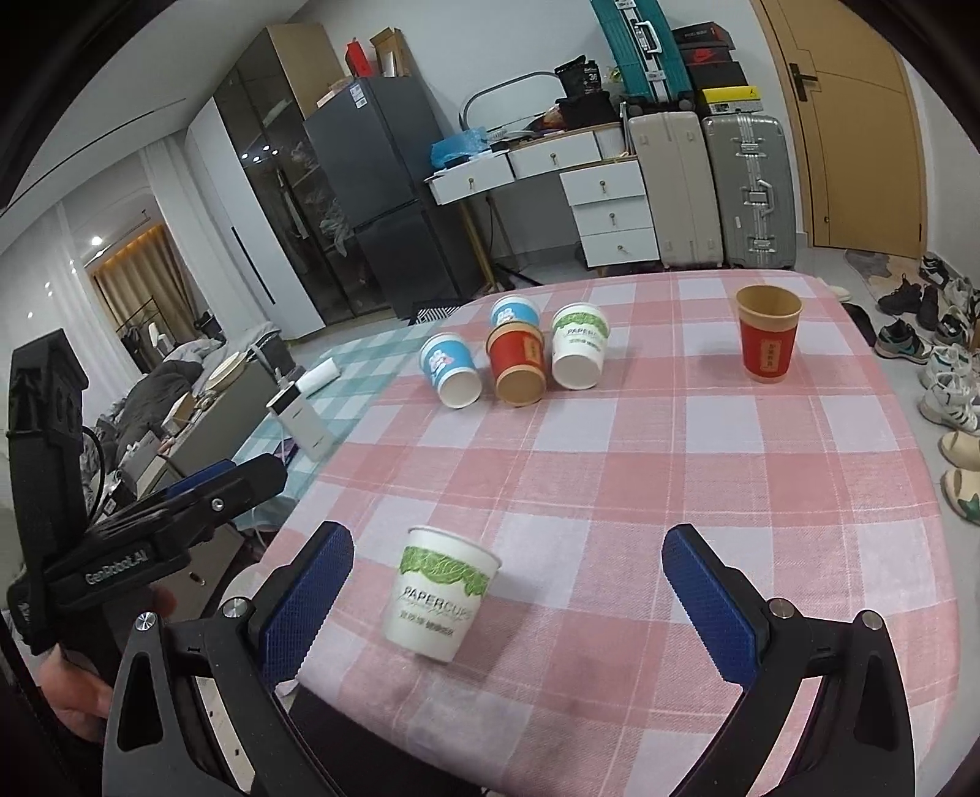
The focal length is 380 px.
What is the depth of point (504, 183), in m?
1.448
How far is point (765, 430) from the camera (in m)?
0.288
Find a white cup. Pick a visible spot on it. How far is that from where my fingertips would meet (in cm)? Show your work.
Where the fingertips would meet: at (509, 528), depth ≈ 12.9 cm
White cup: at (580, 327), depth ≈ 40.6 cm
Forward = object depth - fingertip depth = 40.6 - 12.9 = 27.7 cm
Right of the fingertips ≈ 8.2 cm
Down from the fingertips ≈ -14.5 cm
Straight-line distance = √(forward² + right² + down²) = √(27.7² + 8.2² + (-14.5)²) = 32.3 cm
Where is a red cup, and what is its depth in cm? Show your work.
Pixel: (515, 347)
Opposite edges: (490, 365), (543, 362)
Size in pixels = √((543 - 490)² + (365 - 362)²) = 53 px
Real size ≈ 6.0 cm
Distance = focal length × real size / size in pixels = 380 × 6.0 / 53 = 43.0 cm
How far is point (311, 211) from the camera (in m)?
1.957
